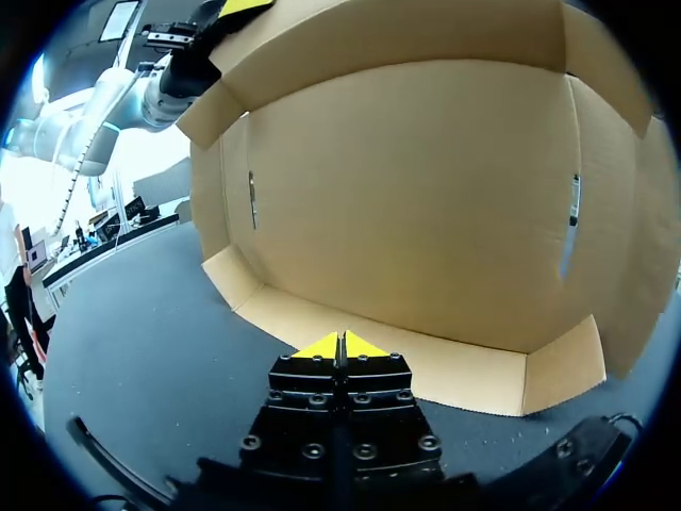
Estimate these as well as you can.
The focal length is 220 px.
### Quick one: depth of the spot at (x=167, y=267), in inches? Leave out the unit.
9

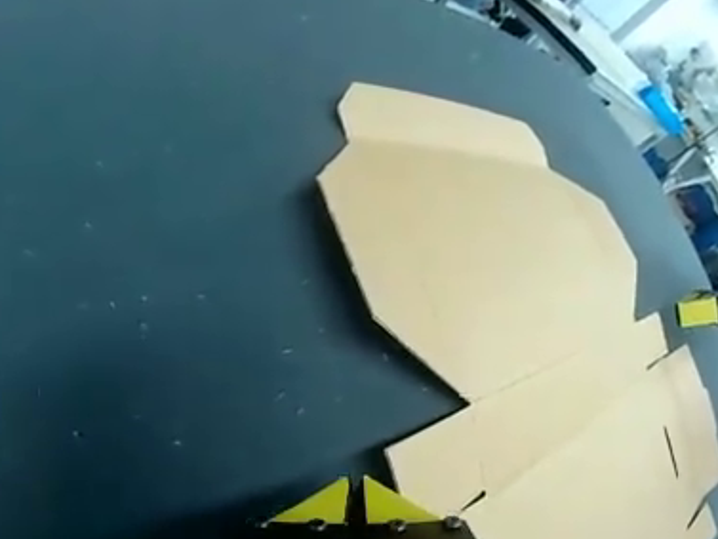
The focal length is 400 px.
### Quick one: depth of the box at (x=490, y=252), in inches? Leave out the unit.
8

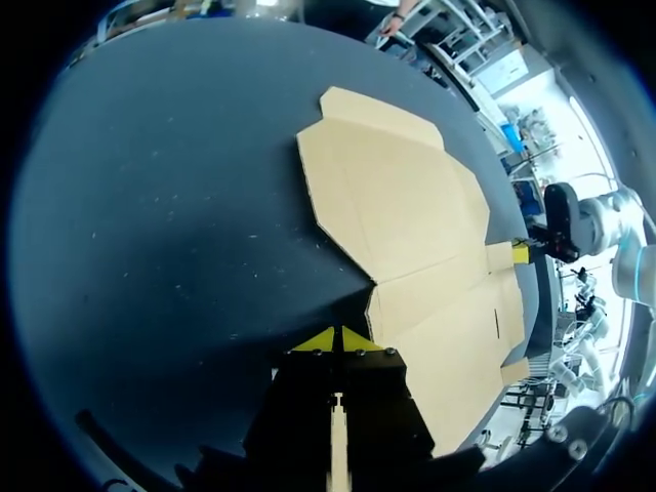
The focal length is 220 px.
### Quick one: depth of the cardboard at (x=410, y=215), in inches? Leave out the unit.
7

